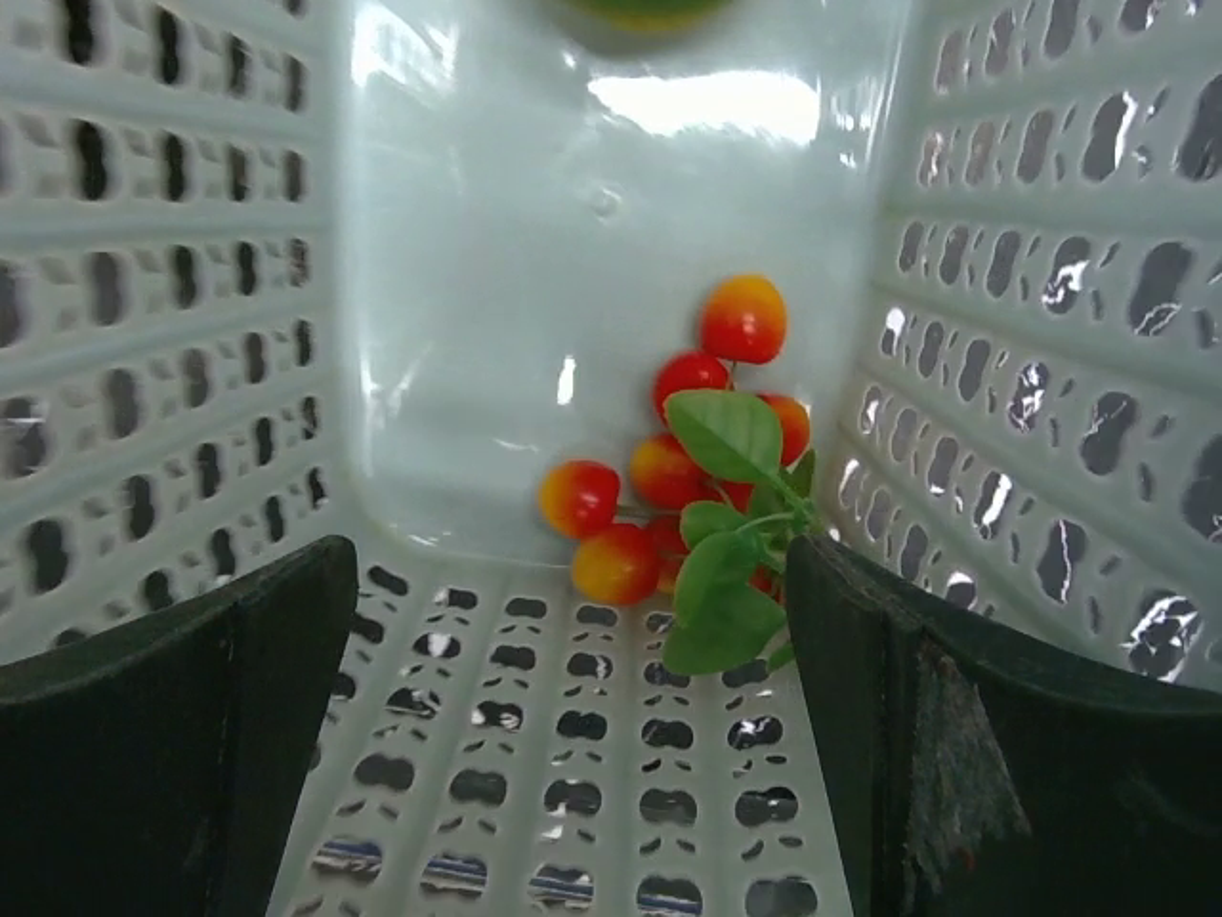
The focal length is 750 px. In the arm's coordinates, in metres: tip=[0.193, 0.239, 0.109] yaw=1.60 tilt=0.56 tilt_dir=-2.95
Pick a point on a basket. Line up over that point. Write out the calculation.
Basket: at (350, 262)
Spot straight below the gripper: (608, 421)
Error right in the picture ≈ -0.079 m
Error up in the picture ≈ 0.048 m
Picture right, in the arm's axes = (cos(yaw), sin(yaw)) = (cos(1.60), sin(1.60)) = (-0.029, 1.000)
Picture up, in the arm's axes = (-sin(yaw), cos(yaw)) = (-1.000, -0.029)
Move = error right × picture right + error up × picture up = -0.079 × (-0.029, 1.000) + 0.048 × (-1.000, -0.029) = (-0.046, -0.080) m
New position = tip + move = (0.193, 0.239) + (-0.046, -0.080) = (0.147, 0.159) m
Distance to move = √((-0.046)² + (-0.080)²) = 0.092 m
Already lined up (within 0.02 m)? 0.092 ≥ 0.02, so no
